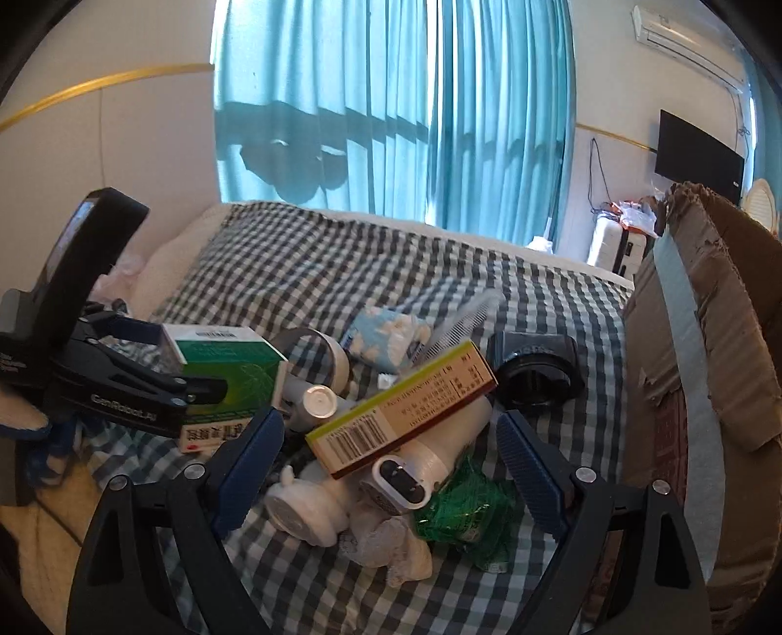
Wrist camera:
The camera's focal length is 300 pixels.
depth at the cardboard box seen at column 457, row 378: 16cm
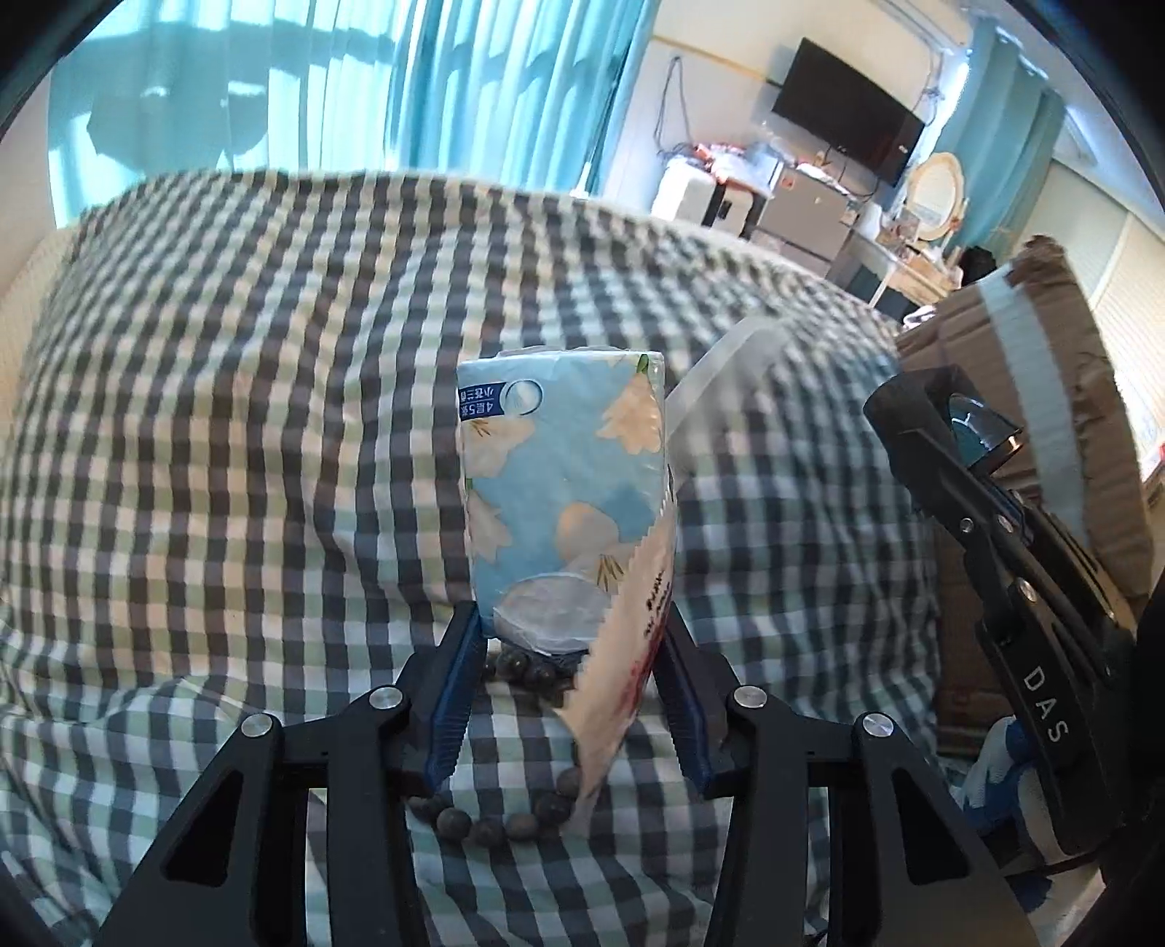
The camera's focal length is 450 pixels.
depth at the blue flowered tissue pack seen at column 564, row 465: 9cm
